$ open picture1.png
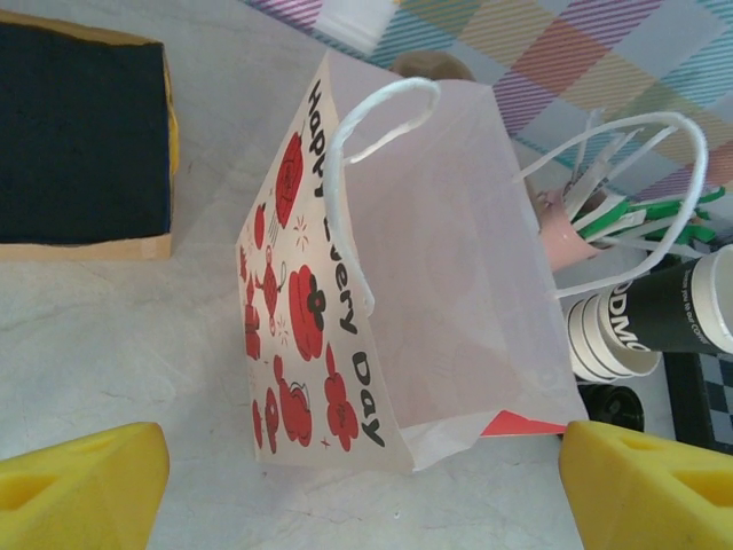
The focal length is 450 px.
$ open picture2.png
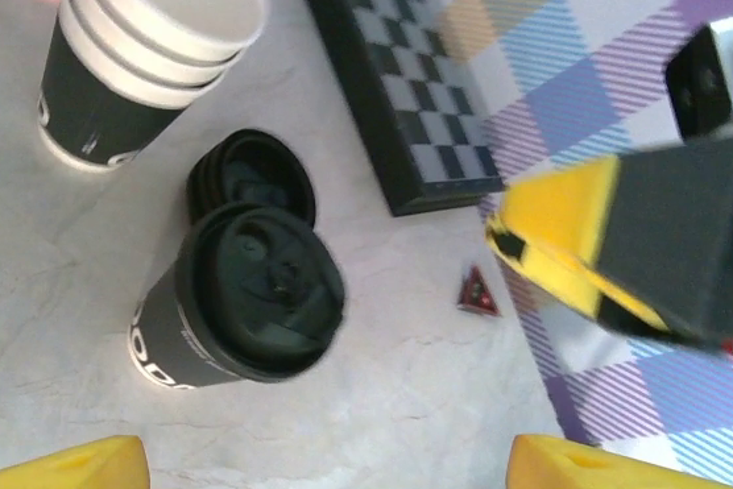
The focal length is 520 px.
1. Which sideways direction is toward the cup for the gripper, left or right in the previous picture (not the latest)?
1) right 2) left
1) right
